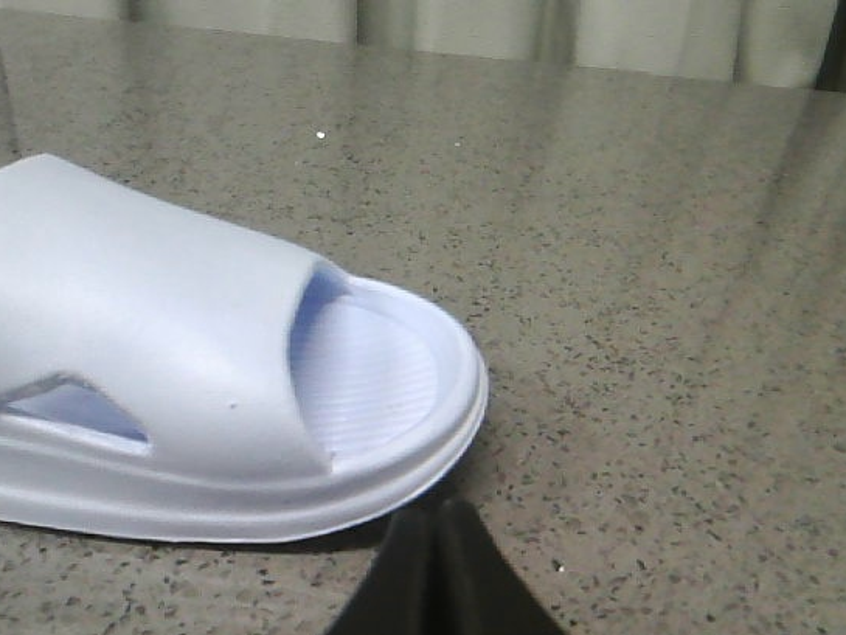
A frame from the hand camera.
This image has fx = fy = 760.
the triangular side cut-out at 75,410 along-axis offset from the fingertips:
2.3 inches.
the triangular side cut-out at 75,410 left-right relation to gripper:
Left.
